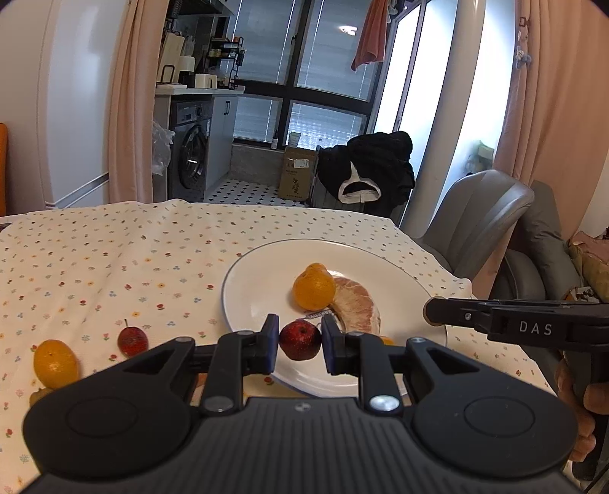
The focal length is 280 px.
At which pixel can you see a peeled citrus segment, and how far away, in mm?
(358, 310), 262 mm

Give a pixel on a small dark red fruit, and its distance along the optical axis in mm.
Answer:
(300, 339), 127 mm

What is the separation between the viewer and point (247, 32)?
2.115m

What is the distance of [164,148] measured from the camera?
124.3 centimetres

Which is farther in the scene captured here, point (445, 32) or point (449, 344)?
point (445, 32)

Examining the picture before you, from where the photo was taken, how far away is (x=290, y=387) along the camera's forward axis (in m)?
0.162

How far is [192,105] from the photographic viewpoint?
146.1 cm

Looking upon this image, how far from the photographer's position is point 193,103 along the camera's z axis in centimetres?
148.0

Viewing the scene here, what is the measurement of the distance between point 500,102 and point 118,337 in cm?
148.7

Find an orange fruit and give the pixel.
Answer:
(55, 363)

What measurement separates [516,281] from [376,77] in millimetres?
2171

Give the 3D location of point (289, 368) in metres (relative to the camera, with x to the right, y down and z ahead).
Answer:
(-0.009, 0.088, 0.206)

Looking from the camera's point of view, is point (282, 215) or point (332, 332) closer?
point (332, 332)

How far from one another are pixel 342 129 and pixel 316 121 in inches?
10.65

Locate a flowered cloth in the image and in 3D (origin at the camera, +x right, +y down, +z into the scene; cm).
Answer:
[114, 258], at (-22.0, 0.6, 28.1)

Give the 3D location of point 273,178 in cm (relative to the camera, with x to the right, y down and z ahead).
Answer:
(-28.2, -73.8, 268.4)

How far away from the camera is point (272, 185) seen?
2.719m

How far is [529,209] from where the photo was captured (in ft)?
3.424

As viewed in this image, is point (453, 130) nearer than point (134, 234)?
No

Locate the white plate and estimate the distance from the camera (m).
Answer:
(259, 281), 0.272 m

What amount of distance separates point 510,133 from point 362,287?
1117 millimetres

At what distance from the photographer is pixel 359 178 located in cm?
113.7
